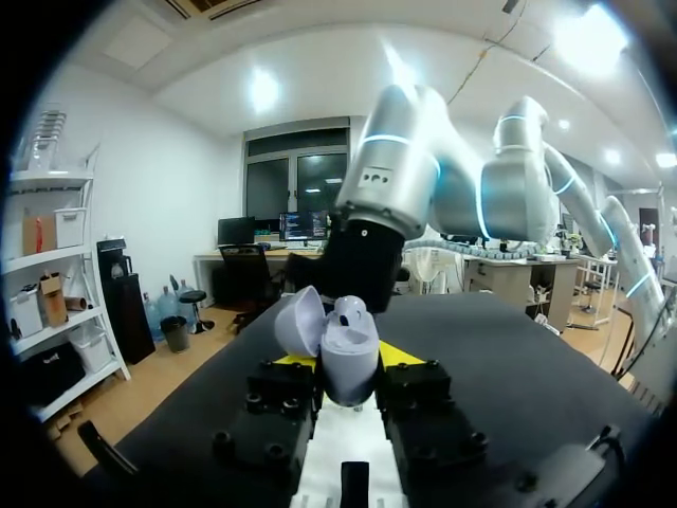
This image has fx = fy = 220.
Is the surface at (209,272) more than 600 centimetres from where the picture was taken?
no
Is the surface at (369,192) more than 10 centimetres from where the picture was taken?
yes
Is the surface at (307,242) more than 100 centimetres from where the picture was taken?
yes
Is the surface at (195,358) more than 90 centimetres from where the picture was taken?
yes
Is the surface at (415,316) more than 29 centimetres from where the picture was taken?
yes
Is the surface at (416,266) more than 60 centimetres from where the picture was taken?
yes
